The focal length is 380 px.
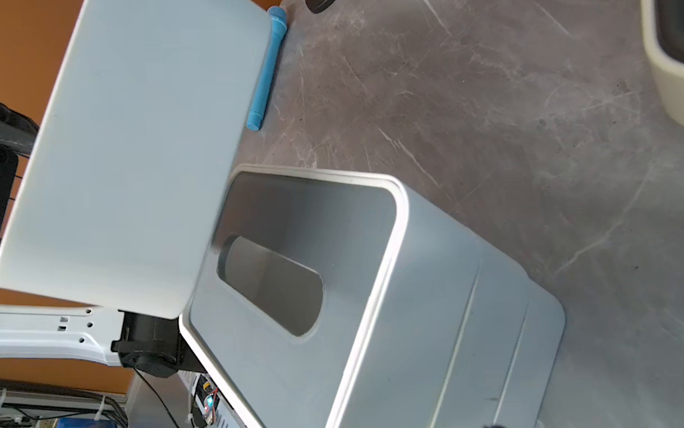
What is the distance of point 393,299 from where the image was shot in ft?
0.490

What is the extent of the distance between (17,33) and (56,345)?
50.8cm

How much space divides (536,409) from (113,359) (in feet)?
1.441

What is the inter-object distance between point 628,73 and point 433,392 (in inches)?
10.23

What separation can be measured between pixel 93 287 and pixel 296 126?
521 millimetres

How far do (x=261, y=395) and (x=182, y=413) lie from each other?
497mm

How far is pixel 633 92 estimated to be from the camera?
0.293 metres

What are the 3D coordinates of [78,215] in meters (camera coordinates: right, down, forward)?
(-0.081, 0.001, 0.106)

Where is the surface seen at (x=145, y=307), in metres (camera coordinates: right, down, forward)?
(-0.070, 0.031, 0.124)

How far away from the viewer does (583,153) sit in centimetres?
30.0

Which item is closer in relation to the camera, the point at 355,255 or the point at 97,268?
the point at 97,268

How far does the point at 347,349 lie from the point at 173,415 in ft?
1.884

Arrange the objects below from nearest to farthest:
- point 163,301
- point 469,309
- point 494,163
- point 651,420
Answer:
point 163,301 → point 469,309 → point 651,420 → point 494,163

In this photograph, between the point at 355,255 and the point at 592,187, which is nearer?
the point at 355,255

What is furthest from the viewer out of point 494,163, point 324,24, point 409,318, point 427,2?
point 324,24

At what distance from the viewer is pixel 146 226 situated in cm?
11.8

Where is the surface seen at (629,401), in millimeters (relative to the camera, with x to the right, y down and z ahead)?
(162, 101, 235)

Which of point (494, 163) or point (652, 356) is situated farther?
point (494, 163)

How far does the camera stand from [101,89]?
0.108 metres

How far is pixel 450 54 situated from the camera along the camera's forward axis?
425mm

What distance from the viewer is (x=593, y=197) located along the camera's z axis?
11.21 inches

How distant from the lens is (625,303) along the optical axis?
25.2cm

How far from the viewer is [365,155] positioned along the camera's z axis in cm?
46.7
